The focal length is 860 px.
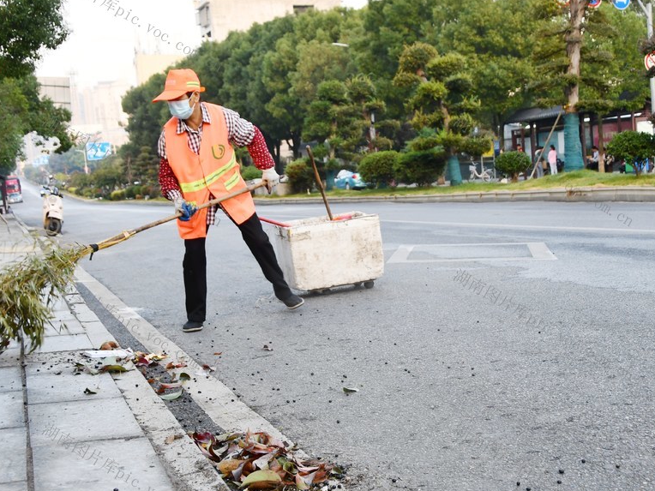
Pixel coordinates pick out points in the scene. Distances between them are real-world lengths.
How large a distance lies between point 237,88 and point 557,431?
60396mm

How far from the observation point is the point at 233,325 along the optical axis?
6.62m

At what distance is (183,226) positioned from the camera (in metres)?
6.45

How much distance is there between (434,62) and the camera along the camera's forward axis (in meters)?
29.8

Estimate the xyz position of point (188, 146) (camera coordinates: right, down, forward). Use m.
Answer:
(-1.03, -0.73, 6.39)

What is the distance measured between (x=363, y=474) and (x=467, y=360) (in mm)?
1702

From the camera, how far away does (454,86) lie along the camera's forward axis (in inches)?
1171

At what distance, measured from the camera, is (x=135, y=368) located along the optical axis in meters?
4.91

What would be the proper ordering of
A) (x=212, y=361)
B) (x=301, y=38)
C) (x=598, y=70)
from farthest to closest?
(x=301, y=38), (x=598, y=70), (x=212, y=361)

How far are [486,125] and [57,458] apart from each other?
50505 mm

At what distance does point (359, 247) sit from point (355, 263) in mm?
147

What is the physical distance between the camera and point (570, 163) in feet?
86.7

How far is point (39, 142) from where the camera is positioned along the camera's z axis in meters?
39.7

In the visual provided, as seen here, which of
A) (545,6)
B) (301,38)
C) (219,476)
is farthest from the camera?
(301,38)

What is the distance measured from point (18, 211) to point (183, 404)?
60.0m

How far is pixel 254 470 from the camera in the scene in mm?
3229

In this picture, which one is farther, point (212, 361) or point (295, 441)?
point (212, 361)

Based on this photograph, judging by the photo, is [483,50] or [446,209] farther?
[483,50]

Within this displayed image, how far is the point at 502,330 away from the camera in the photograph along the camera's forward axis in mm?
5518

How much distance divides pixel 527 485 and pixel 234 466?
1.08 metres

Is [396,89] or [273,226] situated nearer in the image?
[273,226]

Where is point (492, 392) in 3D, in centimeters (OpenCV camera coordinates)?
(79, 71, 412)

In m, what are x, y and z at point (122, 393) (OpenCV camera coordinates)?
(-1.03, 0.74, 4.36)
